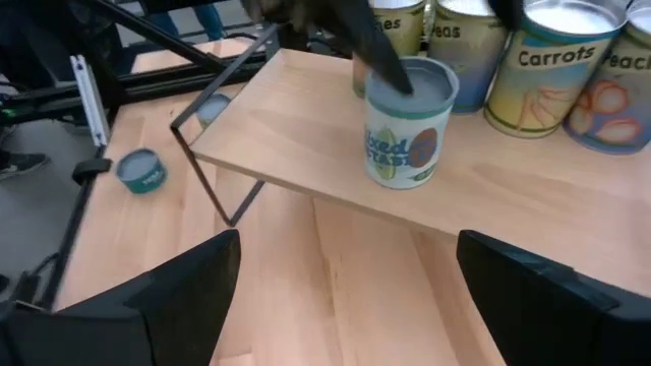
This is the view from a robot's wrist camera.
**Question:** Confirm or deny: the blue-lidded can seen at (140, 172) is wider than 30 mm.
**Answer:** yes

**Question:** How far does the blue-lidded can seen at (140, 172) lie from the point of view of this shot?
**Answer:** about 478 mm

